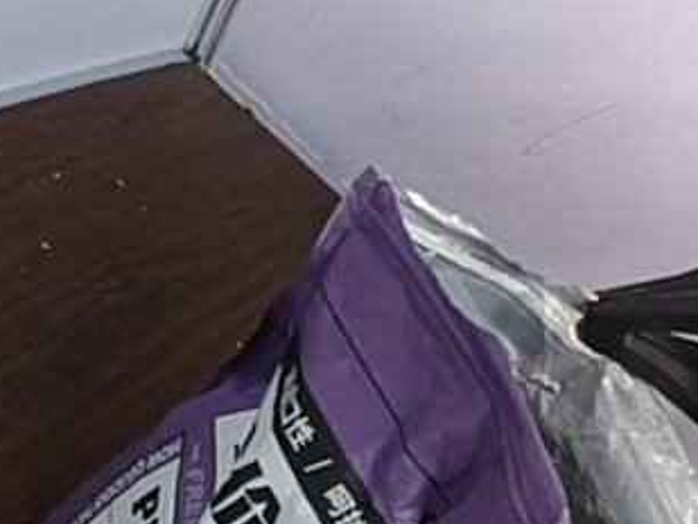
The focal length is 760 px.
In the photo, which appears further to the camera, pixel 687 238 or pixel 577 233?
pixel 577 233

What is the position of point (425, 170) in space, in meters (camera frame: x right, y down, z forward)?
(0.083, -0.098, 0.813)

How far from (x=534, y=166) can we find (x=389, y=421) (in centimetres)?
57.3

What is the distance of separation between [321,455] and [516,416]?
2.51 inches

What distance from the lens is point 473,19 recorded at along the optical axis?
72.7 centimetres

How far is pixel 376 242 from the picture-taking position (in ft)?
0.747

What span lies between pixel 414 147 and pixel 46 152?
38.2 cm

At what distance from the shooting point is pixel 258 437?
0.799ft

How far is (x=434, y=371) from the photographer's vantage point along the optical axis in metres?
0.216

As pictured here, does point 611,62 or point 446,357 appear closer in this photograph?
point 446,357

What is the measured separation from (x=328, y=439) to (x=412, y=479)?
0.030 m

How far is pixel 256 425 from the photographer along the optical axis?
24.6cm

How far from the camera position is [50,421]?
0.468 metres

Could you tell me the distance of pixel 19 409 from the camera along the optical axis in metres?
0.460

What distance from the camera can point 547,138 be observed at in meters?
0.731

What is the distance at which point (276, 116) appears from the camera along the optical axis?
886 mm

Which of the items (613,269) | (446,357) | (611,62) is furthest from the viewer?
(613,269)

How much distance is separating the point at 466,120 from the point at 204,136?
269 millimetres

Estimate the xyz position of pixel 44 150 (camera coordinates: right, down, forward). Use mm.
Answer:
(-269, -102, 634)

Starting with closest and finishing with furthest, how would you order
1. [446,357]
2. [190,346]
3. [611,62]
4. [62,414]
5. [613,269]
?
[446,357], [62,414], [190,346], [611,62], [613,269]

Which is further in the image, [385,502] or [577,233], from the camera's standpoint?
[577,233]

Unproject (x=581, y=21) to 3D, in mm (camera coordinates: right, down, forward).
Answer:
(222, -224, 672)

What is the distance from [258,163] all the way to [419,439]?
0.593 metres
